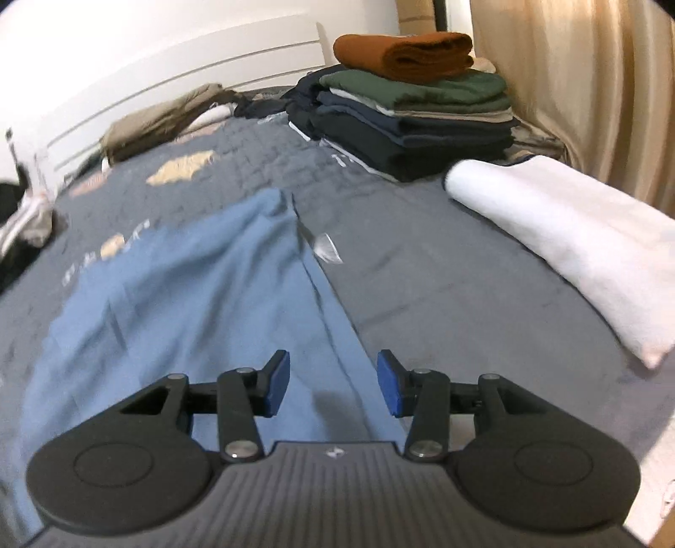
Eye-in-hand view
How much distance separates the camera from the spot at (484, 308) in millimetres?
246 mm
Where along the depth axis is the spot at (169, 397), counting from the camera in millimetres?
69 mm
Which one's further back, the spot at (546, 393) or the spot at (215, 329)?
the spot at (215, 329)
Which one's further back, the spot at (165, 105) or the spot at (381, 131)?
the spot at (165, 105)
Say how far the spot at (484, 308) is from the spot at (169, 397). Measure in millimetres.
245 mm
